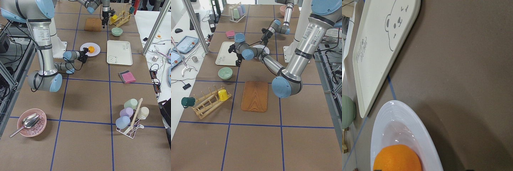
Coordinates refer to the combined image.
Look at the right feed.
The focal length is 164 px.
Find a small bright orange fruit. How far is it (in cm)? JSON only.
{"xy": [397, 158], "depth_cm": 20.7}
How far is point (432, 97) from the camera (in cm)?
21.4
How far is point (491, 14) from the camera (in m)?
0.145
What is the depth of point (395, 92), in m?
0.313
